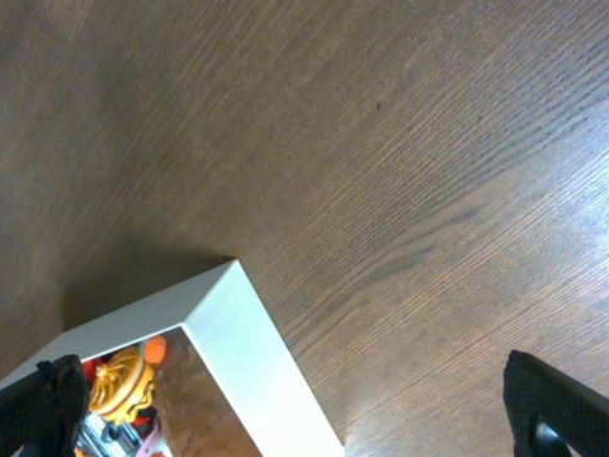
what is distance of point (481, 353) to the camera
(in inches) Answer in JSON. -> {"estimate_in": 11.7}
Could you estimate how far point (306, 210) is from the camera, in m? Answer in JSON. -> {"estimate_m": 0.285}
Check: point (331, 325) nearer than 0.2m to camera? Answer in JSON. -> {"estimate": false}
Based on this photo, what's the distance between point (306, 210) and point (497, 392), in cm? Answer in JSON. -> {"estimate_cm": 19.3}
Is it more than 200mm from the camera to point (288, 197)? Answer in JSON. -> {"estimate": true}
